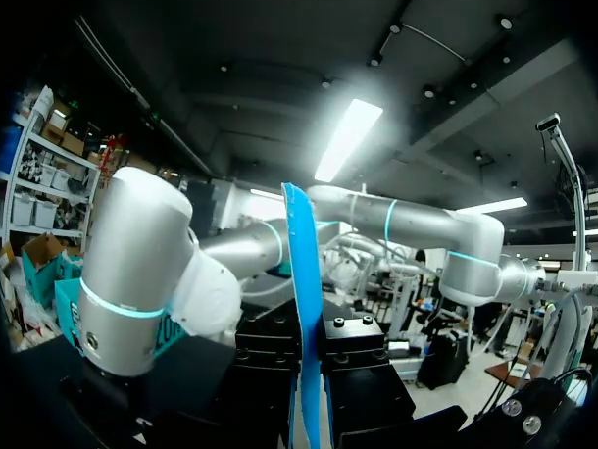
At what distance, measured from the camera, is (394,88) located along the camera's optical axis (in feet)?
5.191

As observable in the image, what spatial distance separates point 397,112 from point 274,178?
3.039 meters

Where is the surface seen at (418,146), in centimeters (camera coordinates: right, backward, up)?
(136.0, -198.4, 90.6)

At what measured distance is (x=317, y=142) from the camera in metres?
2.947

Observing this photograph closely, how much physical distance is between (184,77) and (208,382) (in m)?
3.139

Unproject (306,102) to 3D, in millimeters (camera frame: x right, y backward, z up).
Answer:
(74, -2211, 1483)

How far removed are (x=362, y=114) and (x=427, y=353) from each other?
235.3 centimetres

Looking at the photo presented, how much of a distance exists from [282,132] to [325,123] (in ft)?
2.576

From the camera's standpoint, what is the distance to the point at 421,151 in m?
2.042

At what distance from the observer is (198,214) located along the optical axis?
1.746 m

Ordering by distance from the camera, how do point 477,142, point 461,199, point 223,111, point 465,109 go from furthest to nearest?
1. point 461,199
2. point 223,111
3. point 477,142
4. point 465,109

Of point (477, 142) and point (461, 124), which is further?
point (477, 142)

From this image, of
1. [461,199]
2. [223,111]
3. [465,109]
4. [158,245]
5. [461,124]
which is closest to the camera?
[158,245]

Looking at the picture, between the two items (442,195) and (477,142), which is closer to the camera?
(477,142)

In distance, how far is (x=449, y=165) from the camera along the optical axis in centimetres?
215.1

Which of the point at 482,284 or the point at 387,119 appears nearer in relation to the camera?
the point at 482,284

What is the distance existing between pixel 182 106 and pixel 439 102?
10.876 ft

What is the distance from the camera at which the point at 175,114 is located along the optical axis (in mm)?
2291

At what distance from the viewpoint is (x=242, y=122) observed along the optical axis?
9.472 ft

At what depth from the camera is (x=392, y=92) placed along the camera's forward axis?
1645 mm

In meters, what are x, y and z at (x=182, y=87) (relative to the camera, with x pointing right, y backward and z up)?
(-1.696, -2.148, 1.957)

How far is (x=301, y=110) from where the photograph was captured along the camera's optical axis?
2.288m

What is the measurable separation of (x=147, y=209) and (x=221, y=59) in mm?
2529
